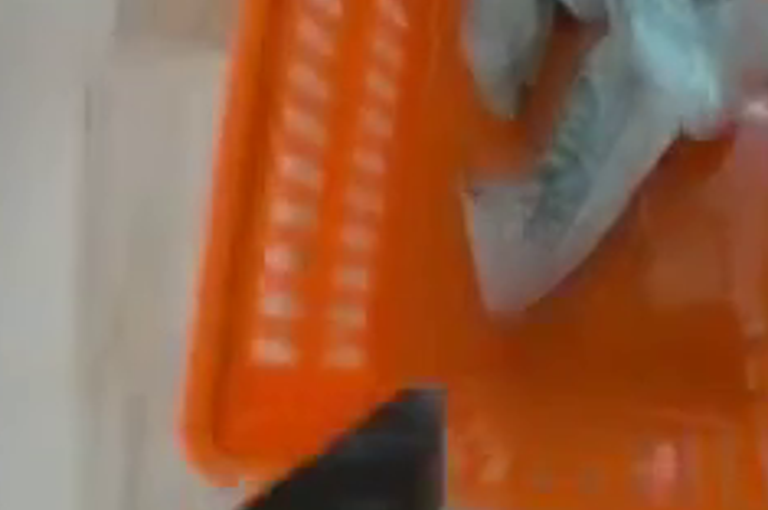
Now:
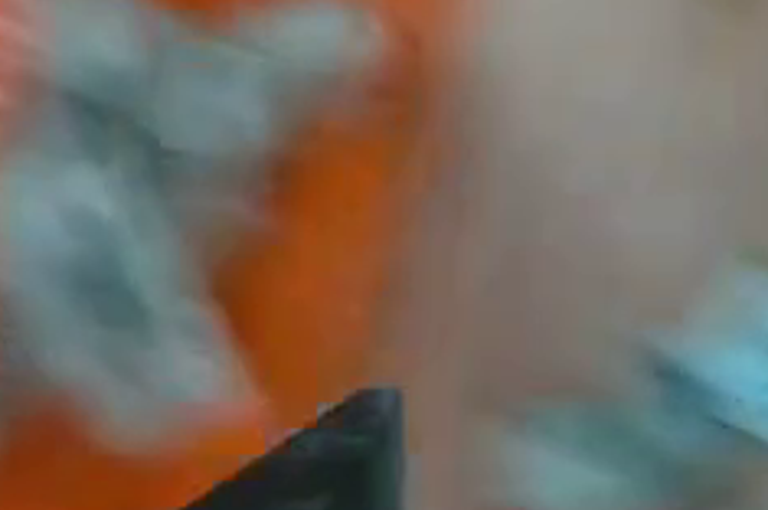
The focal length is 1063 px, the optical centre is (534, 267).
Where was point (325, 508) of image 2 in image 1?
on the gripper
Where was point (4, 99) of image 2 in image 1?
out of view
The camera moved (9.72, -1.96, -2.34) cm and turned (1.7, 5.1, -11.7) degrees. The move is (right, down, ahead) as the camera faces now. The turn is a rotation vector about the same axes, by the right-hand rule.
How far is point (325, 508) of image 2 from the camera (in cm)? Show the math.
Same point in image 1: it moves with the camera, so can't triangulate
Estimated depth: about 7.9 cm
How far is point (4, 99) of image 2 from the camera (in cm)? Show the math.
Same point in image 1: out of view, so can't triangulate
Estimated depth: about 21.8 cm
